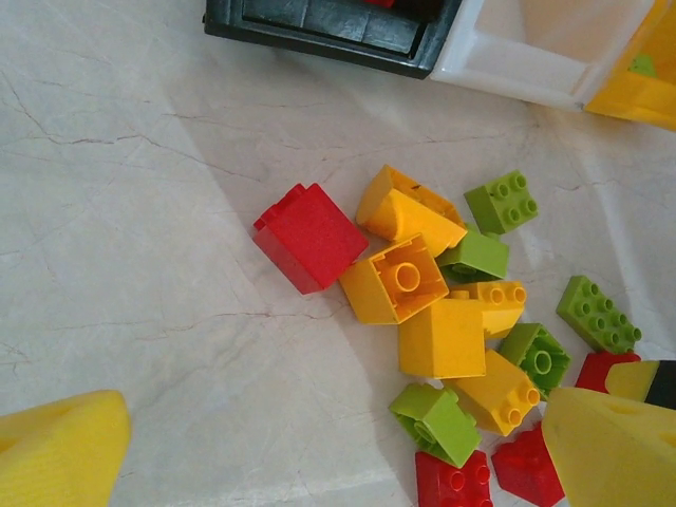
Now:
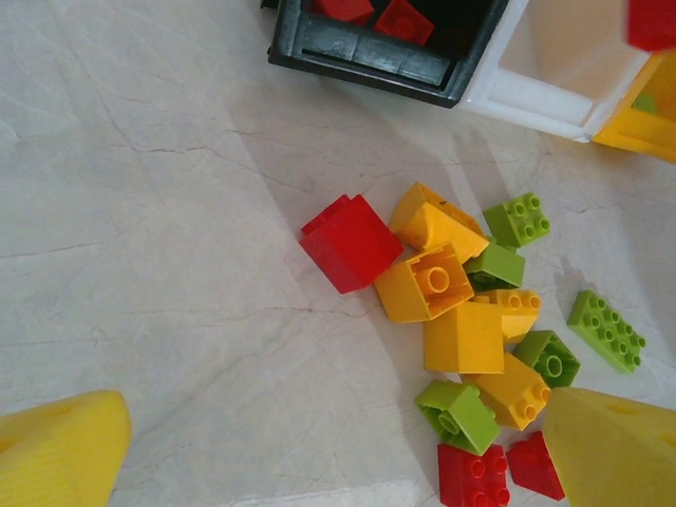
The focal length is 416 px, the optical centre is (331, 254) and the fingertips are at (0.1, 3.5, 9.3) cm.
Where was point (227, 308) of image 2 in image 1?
[171, 317]
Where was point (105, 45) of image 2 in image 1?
[10, 19]
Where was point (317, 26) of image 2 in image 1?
out of view
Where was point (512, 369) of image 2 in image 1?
[495, 370]
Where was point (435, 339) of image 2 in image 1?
[410, 340]
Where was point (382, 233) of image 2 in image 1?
[343, 227]
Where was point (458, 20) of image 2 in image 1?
out of view
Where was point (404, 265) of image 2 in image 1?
[367, 263]
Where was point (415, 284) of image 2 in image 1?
[380, 284]
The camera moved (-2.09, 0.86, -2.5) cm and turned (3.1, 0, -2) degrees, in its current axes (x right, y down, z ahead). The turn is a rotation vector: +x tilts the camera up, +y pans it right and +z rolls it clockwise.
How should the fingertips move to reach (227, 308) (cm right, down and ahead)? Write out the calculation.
Same point in image 1: (171, 317)
Lens distortion: small
Without the rotation = (171, 317) rotated by (-3.1, 0, 2) degrees = (167, 335)
Shift in x = 167 - 227 = -60 px
Pixels from centre = 167 - 331 = -164 px
Depth = (focal length * move right - pixels from centre * move ahead) / shift = (416 * (-2.09) - (-164) * (-2.5)) / (-60) = (-869.44 - 410) / (-60) = -1279.44 / (-60) = 21.3 cm
Right of the camera = (x - centre x) * depth / focal length = (227 - 331) * 21.3 / 416 = -5.3 cm
Down from the camera = (y - centre y) * depth / focal length = (308 - 254) * 21.3 / 416 = 2.8 cm
From the fingertips = (right, down, depth) - fingertips = (-5.3, 2.8, 21.3) - (0.1, 3.5, 9.3) = (-5.4, -0.7, 12.0) cm
Is that point where the fingertips would close? no
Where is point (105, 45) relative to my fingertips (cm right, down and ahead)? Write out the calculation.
Same point in image 1: (10, 19)
Lens distortion: small
Without the rotation = (10, 19) rotated by (-3.1, 0, 2) degrees = (27, 37)
Shift in x = 27 - 105 = -78 px
Pixels from centre = 27 - 331 = -304 px
Depth = (focal length * move right - pixels from centre * move ahead) / shift = (416 * (-2.09) - (-304) * (-2.5)) / (-78) = (-869.44 - 760) / (-78) = -1629.44 / (-78) = 20.9 cm
Right of the camera ≈ -11.6 cm
Down from the camera ≈ -10.6 cm
From the fingertips = (right, down, depth) - fingertips = (-11.6, -10.6, 20.9) - (0.1, 3.5, 9.3) = (-11.7, -14.1, 11.6) cm
Is that point where the fingertips would close? no
